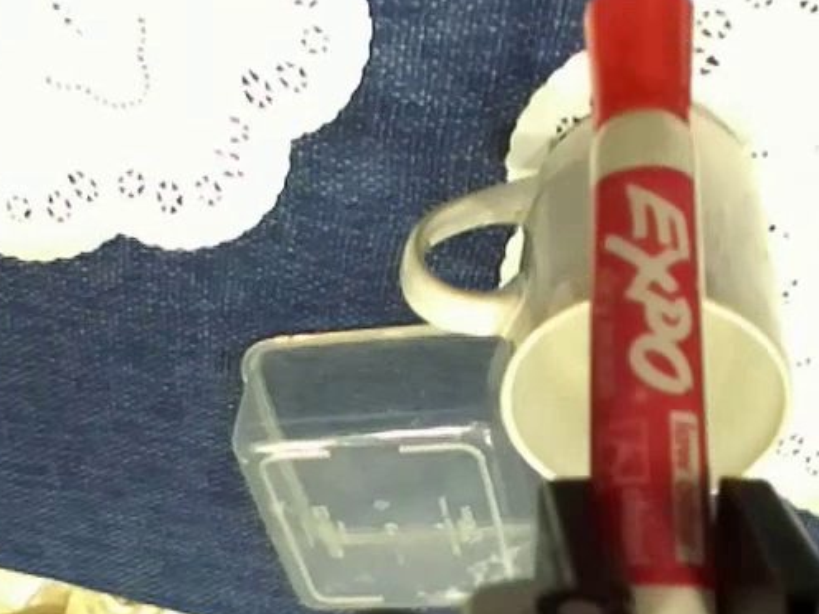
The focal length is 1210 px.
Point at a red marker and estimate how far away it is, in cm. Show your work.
Pixel: (648, 259)
Opposite edges: (591, 354), (700, 348)
Size in the image = √((700 − 591)² + (354 − 348)²) = 109 px
Real size ≈ 1.6 cm
Distance = focal length × real size ÷ size in the image = 1210 × 1.6 ÷ 109 = 17.8 cm
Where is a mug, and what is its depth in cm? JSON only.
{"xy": [537, 309], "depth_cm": 36.1}
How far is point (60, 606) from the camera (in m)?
0.94
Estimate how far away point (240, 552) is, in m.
0.63
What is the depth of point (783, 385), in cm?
35.2
